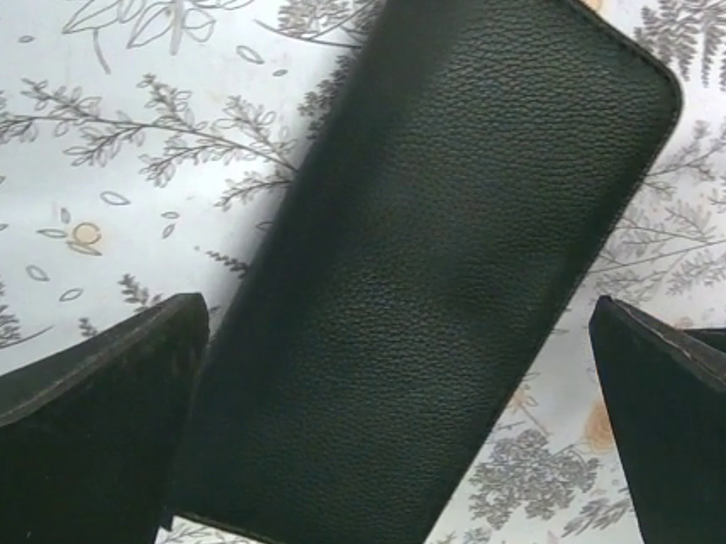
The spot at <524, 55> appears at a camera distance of 213 millimetres.
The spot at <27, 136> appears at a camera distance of 198 millimetres.
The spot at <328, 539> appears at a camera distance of 251 millimetres.
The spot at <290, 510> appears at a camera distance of 244 millimetres.
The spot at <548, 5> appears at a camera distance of 210 millimetres.
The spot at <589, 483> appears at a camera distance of 365 millimetres.
